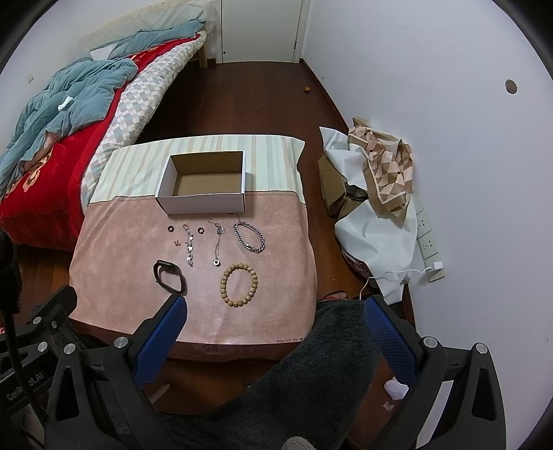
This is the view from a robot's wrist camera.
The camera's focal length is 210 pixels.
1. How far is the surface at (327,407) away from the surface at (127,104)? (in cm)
111.4 cm
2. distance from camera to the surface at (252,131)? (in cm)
123.6 cm
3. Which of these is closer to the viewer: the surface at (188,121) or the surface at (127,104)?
The surface at (127,104)
